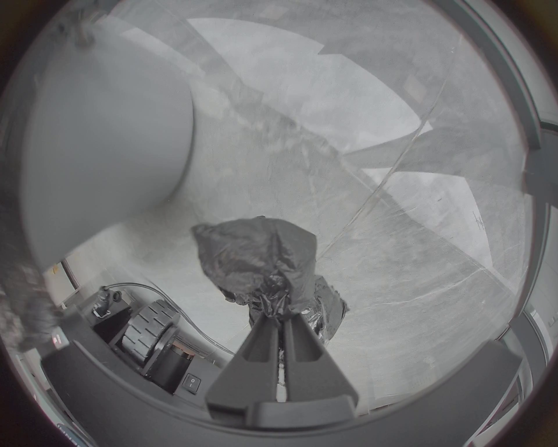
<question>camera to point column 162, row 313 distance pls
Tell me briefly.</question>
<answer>Looks like 8.3 inches.</answer>
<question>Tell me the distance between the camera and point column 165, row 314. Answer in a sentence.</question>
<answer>I'd estimate 8.5 inches.</answer>
